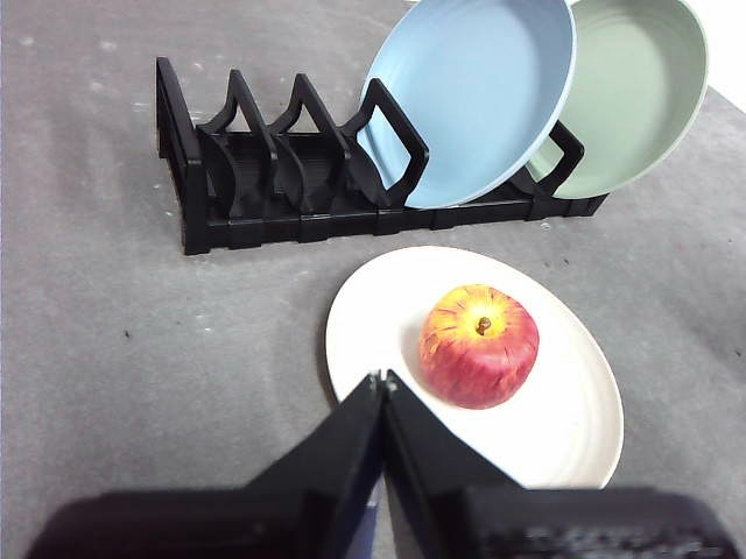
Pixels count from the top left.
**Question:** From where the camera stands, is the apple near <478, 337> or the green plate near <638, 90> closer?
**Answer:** The apple.

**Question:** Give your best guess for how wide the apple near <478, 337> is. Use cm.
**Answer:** 6.5 centimetres.

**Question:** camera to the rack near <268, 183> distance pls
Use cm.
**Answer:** 35.7 centimetres.

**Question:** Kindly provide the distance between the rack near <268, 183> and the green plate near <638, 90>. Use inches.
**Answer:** 13.8 inches.

